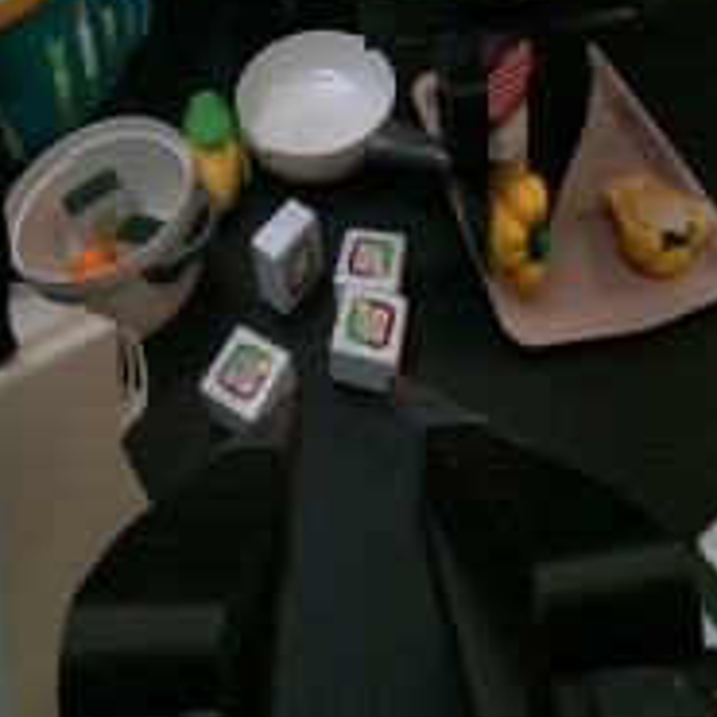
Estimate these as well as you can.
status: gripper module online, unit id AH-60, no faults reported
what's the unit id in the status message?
the unit id is AH-60.
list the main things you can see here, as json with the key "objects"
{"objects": ["white toy pan with a dark handle", "white toy pot", "toy corn", "yellow toy peppers", "pink tray", "white blocks with printed pictures", "black gripper fingers"]}
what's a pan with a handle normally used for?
it's normally used for cooking or frying food on a stove.
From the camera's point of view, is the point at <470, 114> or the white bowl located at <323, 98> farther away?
Between the white bowl located at <323, 98> and the point at <470, 114>, the greater distance from the camera belongs to the white bowl located at <323, 98>.
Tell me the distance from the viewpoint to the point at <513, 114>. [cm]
The distance from the camera to the point at <513, 114> comes out to 43.9 centimeters.
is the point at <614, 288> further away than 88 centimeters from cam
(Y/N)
N
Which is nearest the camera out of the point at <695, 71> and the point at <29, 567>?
Between the point at <29, 567> and the point at <695, 71>, the nearer to the camera turns out to be the point at <29, 567>.
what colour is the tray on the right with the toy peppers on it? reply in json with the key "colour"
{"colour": "pink"}
